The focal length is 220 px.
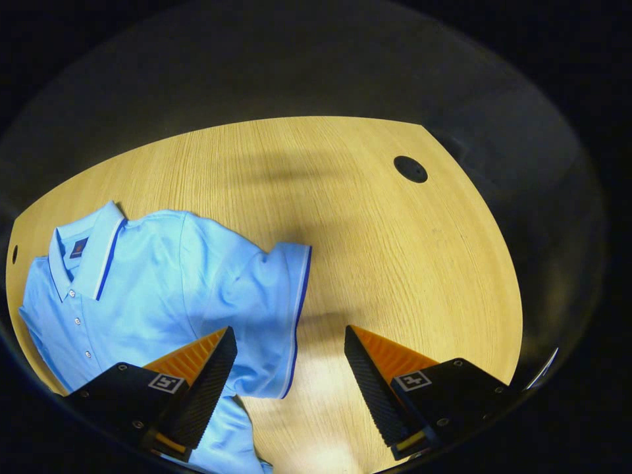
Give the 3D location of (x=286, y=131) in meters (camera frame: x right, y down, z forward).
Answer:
(-0.035, -0.160, 0.248)

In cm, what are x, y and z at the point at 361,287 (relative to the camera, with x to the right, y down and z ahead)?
(3.8, 4.6, 16.5)

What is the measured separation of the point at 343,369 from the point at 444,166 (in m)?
0.335

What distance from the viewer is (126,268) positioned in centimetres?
13.8

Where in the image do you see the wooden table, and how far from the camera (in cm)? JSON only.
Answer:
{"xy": [390, 263], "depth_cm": 17.9}

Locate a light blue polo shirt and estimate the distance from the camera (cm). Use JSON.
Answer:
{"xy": [146, 289], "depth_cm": 13.6}

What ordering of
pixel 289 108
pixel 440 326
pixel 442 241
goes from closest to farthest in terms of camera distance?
pixel 440 326
pixel 442 241
pixel 289 108

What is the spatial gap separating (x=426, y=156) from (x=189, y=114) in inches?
14.61

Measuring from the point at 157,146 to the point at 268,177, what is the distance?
0.197 meters

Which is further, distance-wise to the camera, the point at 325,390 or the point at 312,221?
the point at 312,221

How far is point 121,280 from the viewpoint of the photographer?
132 millimetres

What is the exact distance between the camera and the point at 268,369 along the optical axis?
0.125m

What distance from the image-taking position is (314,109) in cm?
27.9

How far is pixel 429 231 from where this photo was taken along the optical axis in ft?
0.676

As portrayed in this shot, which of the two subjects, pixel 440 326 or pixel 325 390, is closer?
pixel 325 390

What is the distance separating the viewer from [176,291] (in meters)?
0.141

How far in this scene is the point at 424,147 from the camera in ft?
0.954

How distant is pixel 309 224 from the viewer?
18.6 centimetres

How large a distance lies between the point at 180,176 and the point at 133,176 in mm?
81
